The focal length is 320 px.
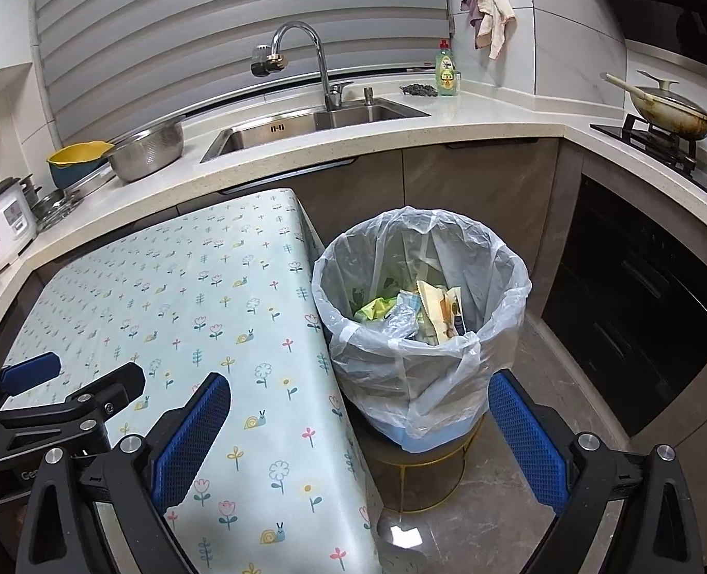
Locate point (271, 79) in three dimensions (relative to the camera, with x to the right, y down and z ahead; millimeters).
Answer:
(-307, -763, 975)

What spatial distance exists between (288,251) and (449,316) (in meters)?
0.23

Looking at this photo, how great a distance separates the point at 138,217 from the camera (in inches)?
22.54

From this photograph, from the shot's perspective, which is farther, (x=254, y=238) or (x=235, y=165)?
(x=235, y=165)

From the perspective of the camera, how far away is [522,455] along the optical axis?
0.08 meters

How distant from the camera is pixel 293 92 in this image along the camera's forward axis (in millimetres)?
1003

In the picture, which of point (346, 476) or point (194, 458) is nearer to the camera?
point (194, 458)

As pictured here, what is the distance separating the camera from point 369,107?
3.156 feet

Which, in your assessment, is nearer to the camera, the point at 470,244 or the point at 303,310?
the point at 303,310

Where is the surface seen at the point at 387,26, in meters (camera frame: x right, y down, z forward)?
(0.126, -0.997, 0.922)

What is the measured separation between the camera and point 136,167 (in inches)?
26.23

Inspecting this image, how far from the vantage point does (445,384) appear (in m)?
0.28

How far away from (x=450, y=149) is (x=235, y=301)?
0.59 m

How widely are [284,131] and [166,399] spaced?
0.98 meters

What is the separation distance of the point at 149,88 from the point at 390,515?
1631mm

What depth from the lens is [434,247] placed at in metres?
0.46

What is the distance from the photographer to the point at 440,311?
1.228 feet

